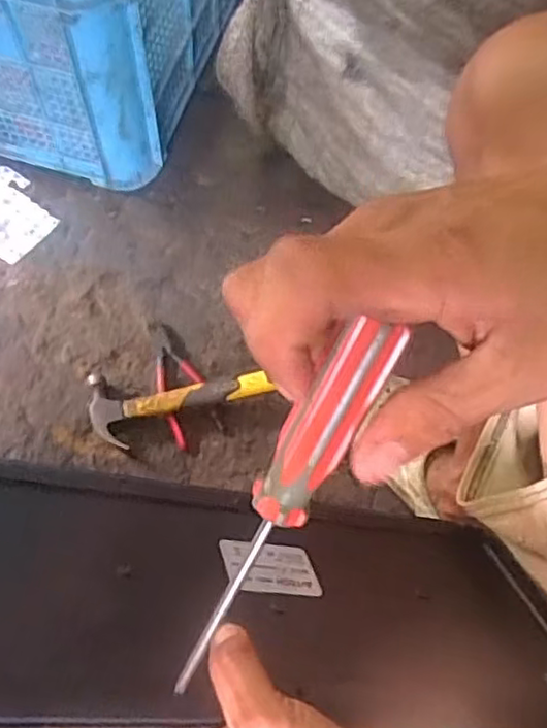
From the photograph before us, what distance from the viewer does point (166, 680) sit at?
0.967ft

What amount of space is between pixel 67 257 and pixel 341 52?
403mm

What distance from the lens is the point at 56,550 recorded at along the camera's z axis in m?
0.343

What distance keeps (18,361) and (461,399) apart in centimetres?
69.4

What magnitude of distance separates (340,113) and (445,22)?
0.195 metres

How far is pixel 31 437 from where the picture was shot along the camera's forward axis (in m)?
0.752

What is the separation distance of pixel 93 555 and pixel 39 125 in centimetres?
67.0

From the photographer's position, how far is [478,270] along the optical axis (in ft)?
0.662

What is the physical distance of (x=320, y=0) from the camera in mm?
716

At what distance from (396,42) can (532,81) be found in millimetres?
323

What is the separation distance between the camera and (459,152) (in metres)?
0.444

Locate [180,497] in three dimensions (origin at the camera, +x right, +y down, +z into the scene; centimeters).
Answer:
(-6.1, 8.6, 41.9)

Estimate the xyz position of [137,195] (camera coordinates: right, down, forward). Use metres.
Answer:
(-0.188, -0.224, 0.919)

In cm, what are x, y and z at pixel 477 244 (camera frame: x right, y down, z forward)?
(5.7, -3.3, 20.5)

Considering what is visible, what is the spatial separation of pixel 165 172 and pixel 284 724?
0.797 metres

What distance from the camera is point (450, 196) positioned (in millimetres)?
220

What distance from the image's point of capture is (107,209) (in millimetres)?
910

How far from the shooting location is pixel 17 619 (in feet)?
0.968
